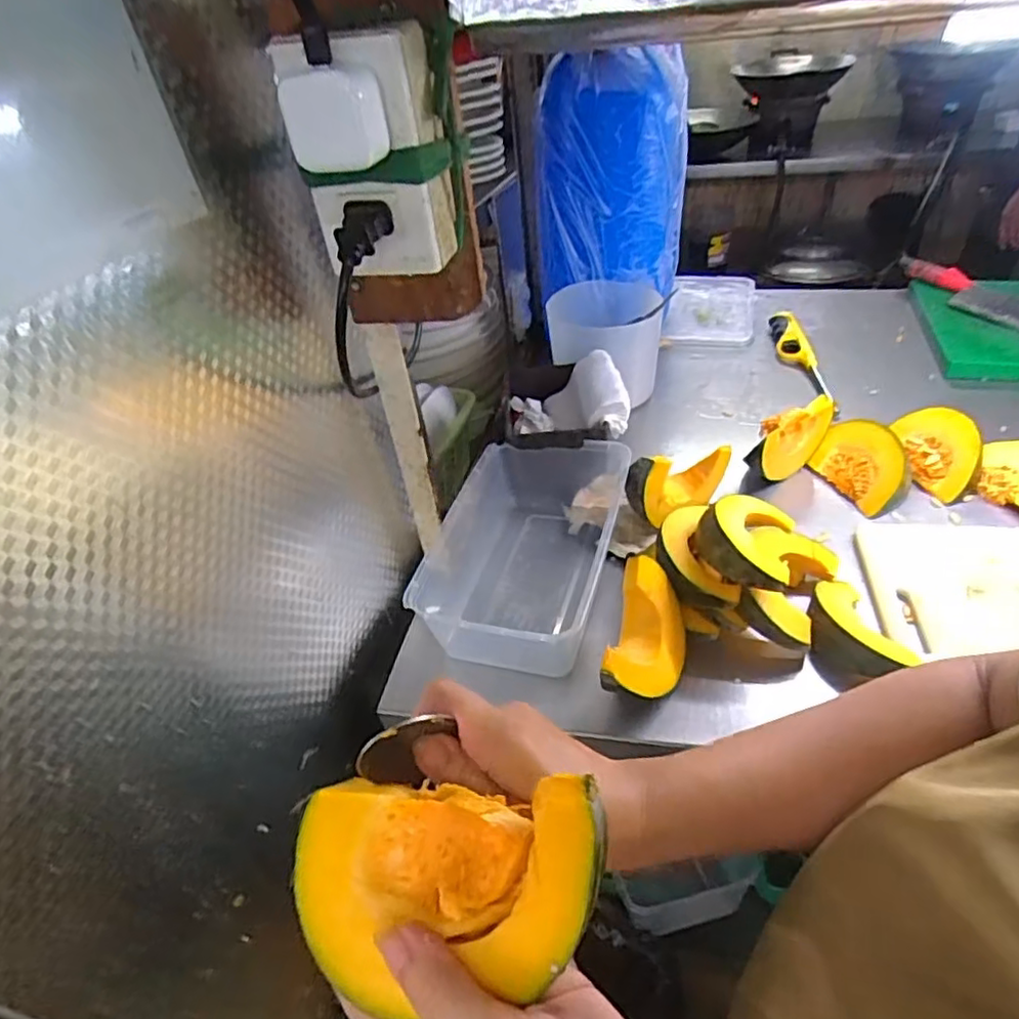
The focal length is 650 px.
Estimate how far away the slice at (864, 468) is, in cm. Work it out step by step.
Edges: (827, 431), (904, 494)
True span ~ 11.1 cm
Span in the image = sqrt((904 - 827)**2 + (494 - 431)**2) = 99 px
Depth = focal length * true span / span in the image = 650 * 11.1 / 99 = 72.9 cm
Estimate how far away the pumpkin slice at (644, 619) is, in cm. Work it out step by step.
Edges: (654, 558), (622, 691)
True span ~ 11.2 cm
Span in the image = sqrt((654 - 622)**2 + (691 - 558)**2) = 137 px
Depth = focal length * true span / span in the image = 650 * 11.2 / 137 = 53.1 cm
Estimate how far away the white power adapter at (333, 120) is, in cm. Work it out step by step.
Edges: (283, 120), (387, 120)
True span ~ 5.3 cm
Span in the image = 387 - 283 = 104 px
Depth = focal length * true span / span in the image = 650 * 5.3 / 104 = 33.1 cm
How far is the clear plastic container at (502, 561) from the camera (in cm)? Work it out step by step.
Edges: (586, 442), (517, 673)
True span ~ 24.0 cm
Span in the image = sqrt((586 - 517)**2 + (673 - 442)**2) = 241 px
Depth = focal length * true span / span in the image = 650 * 24.0 / 241 = 64.7 cm
